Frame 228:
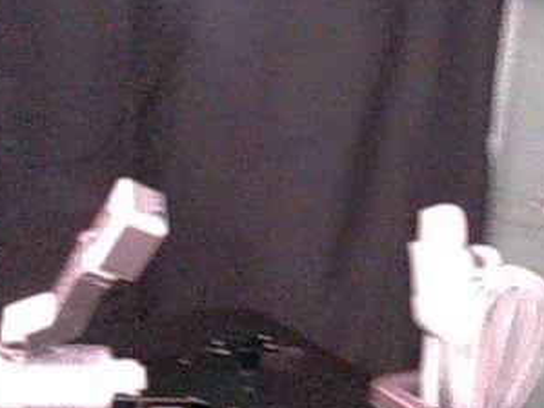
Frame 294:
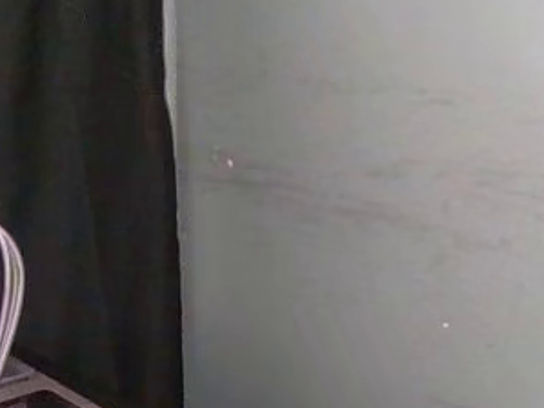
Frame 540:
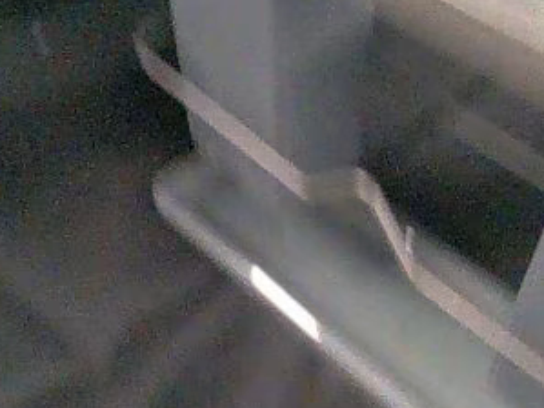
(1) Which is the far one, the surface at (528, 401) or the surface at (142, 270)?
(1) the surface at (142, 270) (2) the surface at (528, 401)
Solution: (1) the surface at (142, 270)
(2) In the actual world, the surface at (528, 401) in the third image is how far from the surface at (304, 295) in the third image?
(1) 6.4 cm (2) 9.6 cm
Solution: (2) 9.6 cm
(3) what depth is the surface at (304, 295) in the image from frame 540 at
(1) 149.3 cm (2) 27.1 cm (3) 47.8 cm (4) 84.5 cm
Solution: (2) 27.1 cm
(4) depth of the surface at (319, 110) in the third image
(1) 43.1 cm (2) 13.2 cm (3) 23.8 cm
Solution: (3) 23.8 cm
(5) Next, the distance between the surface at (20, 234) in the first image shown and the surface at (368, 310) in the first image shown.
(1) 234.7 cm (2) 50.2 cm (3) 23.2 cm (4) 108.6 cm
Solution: (2) 50.2 cm
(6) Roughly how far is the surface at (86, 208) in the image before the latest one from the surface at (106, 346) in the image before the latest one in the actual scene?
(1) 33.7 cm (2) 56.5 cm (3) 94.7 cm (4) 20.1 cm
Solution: (4) 20.1 cm
